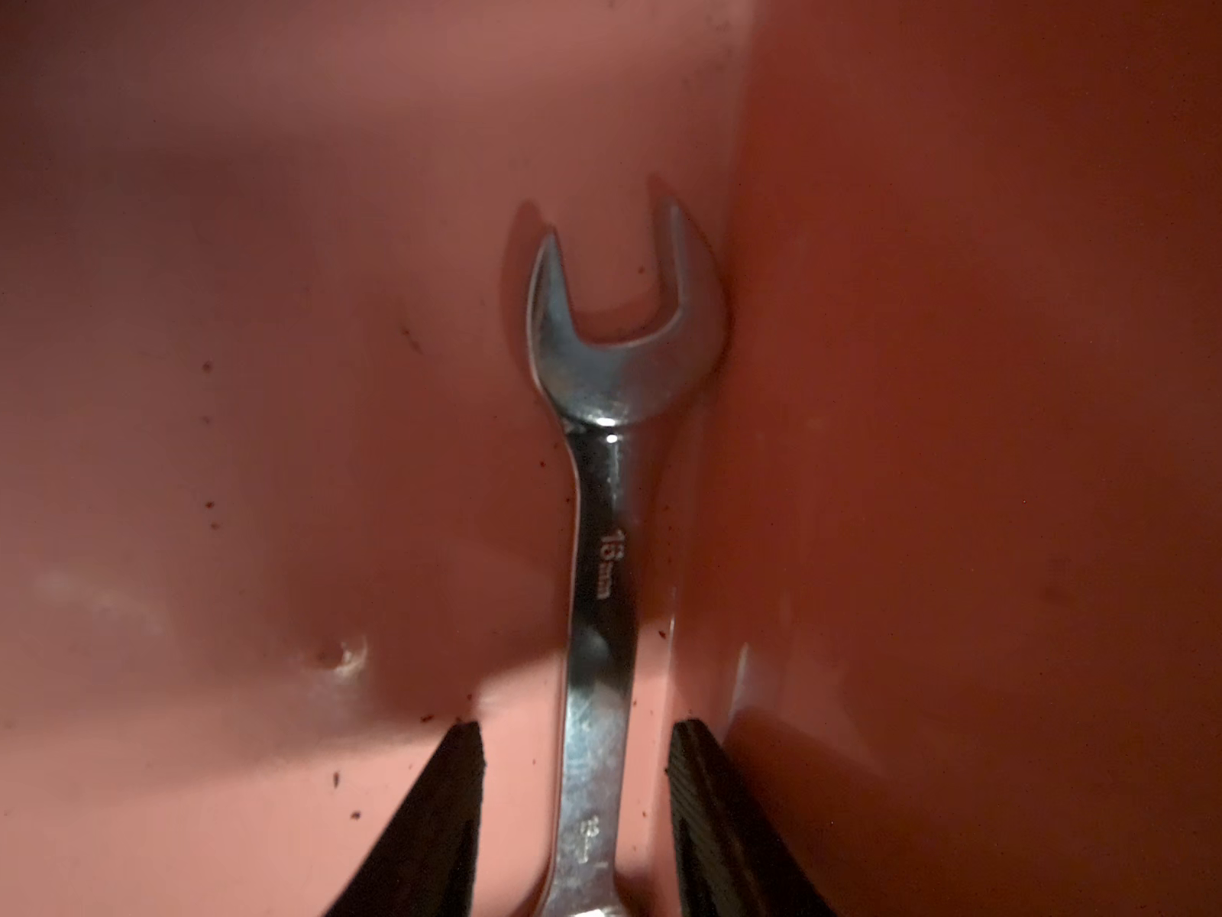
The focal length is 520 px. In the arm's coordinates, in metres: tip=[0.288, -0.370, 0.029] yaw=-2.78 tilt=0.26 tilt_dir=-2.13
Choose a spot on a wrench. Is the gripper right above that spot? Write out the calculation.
Wrench: at (598, 572)
Where the gripper would land: (568, 711)
Offset right in the image ≈ 0.006 m
Offset up in the image ≈ 0.029 m
Image right, in the arm's axes = (cos(yaw), sin(yaw)) = (cos(-2.78), sin(-2.78)) = (-0.935, -0.354)
Image up, in the arm's axes = (-sin(yaw), cos(yaw)) = (0.354, -0.935)
Move = offset right × image right + offset up × image up = 0.006 × (-0.935, -0.354) + 0.029 × (0.354, -0.935) = (0.005, -0.029) m
Goal = tip + move = (0.288, -0.370) + (0.005, -0.029) = (0.293, -0.399) m
Distance to move = √(0.005² + (-0.029)²) = 0.029 m
Lined up (within 0.02 m)? 0.029 ≥ 0.02, so no
